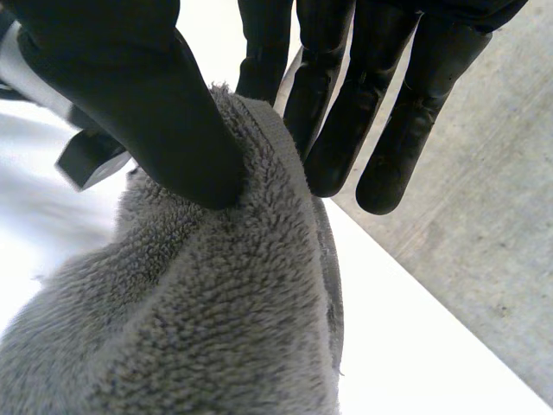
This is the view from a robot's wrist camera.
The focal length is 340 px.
(1) What's the camera depth reading for the point at column 423, row 319?
(a) 629 mm
(b) 1398 mm
(c) 938 mm
(d) 422 mm
Solution: a
(2) Camera-to-point at column 501, row 119 range?
(a) 3013 mm
(b) 1396 mm
(c) 647 mm
Solution: c
(3) Which of these is closer to the viewer: the point at column 196, row 19 or the point at column 527, row 318?
(a) the point at column 527, row 318
(b) the point at column 196, row 19
Solution: a
(4) I need to know which of the point at column 344, row 201 and the point at column 541, row 167 is farther from the camera.
(a) the point at column 344, row 201
(b) the point at column 541, row 167
Solution: a
(5) What's the camera depth reading for the point at column 490, row 247?
(a) 463 mm
(b) 650 mm
Solution: b
(6) Please determine how far apart the point at column 541, row 167 and the point at column 527, row 318 are.
(a) 2204 mm
(b) 274 mm
(c) 549 mm
(d) 1100 mm
Solution: b
